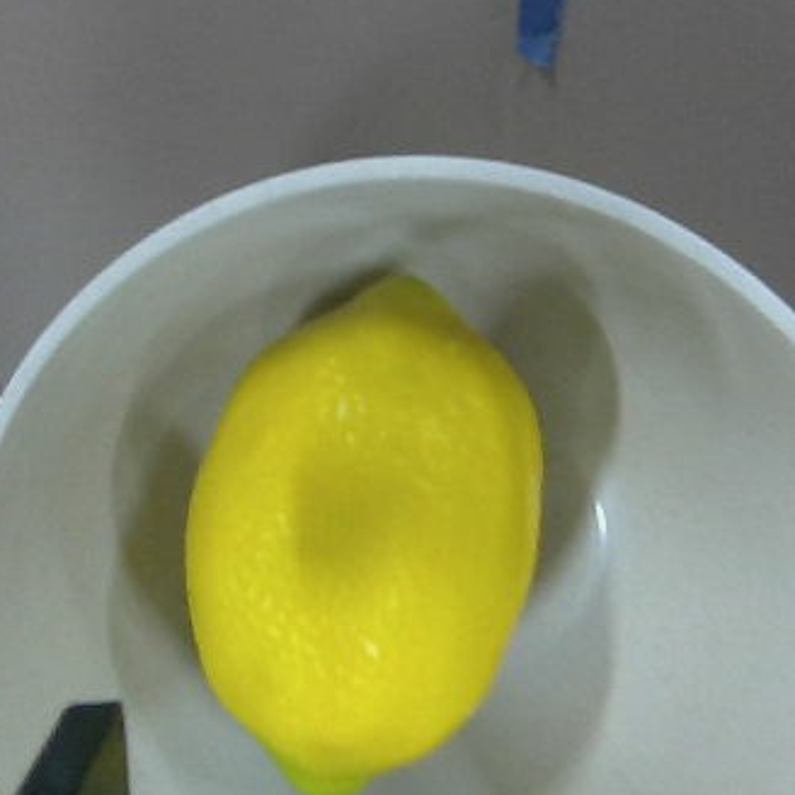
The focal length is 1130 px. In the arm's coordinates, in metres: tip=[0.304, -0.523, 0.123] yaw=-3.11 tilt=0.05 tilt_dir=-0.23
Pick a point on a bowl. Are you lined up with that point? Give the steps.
Bowl: at (738, 563)
Spot straight below the gripper: (456, 609)
Error right in the image ≈ 0.057 m
Error up in the image ≈ -0.001 m
Image right, in the arm's axes = (cos(yaw), sin(yaw)) = (cos(-3.11), sin(-3.11)) = (-1.000, -0.032)
Image up, in the arm's axes = (-sin(yaw), cos(yaw)) = (0.032, -1.000)
Move = error right × image right + error up × image up = 0.057 × (-1.000, -0.032) + (-0.001) × (0.032, -1.000) = (-0.057, -0.001) m
Goal = tip + move = (0.304, -0.523) + (-0.057, -0.001) = (0.247, -0.524) m
Length of the move = √((-0.057)² + (-0.001)²) = 0.057 m
Lined up (within 0.02 m)? 0.057 ≥ 0.02, so no
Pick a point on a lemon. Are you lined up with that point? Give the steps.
Lemon: at (364, 498)
Spot straight below the gripper: (456, 609)
Error right in the image ≈ -0.016 m
Error up in the image ≈ 0.021 m
Image right, in the arm's axes = (cos(yaw), sin(yaw)) = (cos(-3.11), sin(-3.11)) = (-1.000, -0.032)
Image up, in the arm's axes = (-sin(yaw), cos(yaw)) = (0.032, -1.000)
Move = error right × image right + error up × image up = -0.016 × (-1.000, -0.032) + 0.021 × (0.032, -1.000) = (0.017, -0.020) m
Goal = tip + move = (0.304, -0.523) + (0.017, -0.020) = (0.321, -0.543) m
Length of the move = √(0.017² + (-0.020)²) = 0.026 m
Lined up (within 0.02 m)? 0.026 ≥ 0.02, so no
